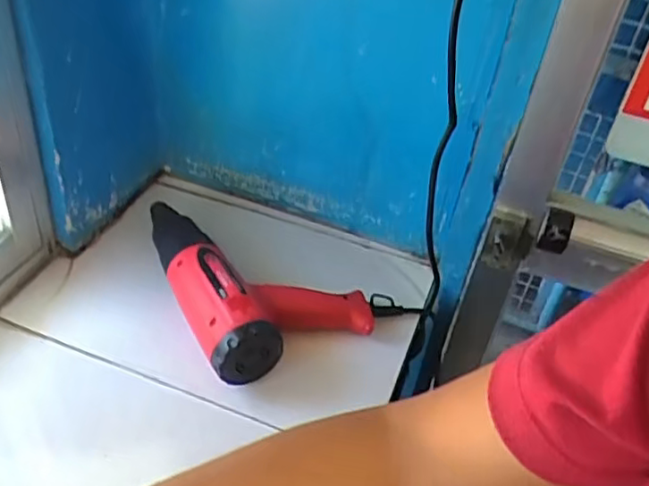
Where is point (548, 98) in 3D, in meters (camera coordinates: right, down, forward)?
(0.203, -0.131, 0.591)

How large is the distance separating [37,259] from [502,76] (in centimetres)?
53.9

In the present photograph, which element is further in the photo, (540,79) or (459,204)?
(459,204)

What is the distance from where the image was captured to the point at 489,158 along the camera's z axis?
676 mm

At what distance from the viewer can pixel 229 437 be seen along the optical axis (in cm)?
62.3

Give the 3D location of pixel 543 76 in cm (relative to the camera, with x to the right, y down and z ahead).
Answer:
(19.9, -15.1, 59.0)

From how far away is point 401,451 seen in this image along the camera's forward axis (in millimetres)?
297

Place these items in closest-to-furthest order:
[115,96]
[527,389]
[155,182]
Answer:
[527,389] < [115,96] < [155,182]

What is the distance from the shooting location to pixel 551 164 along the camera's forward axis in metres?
0.705

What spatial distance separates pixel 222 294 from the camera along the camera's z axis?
64.4 centimetres

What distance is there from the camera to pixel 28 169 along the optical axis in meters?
0.695

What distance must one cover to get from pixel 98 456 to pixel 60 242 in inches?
10.68

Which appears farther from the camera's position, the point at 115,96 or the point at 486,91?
the point at 115,96

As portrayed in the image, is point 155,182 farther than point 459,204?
Yes

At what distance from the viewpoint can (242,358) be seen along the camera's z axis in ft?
2.017

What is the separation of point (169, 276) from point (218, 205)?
18.7 cm

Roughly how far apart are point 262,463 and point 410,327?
43.4 centimetres

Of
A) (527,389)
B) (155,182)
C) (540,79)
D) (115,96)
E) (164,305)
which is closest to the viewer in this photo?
(527,389)

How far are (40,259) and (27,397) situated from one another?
0.181 m

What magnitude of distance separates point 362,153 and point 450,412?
60.0cm

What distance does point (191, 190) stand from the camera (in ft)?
2.905

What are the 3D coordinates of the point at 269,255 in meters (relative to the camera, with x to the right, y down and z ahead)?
(-0.076, 0.017, 0.899)

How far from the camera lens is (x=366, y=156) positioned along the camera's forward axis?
86.8 cm
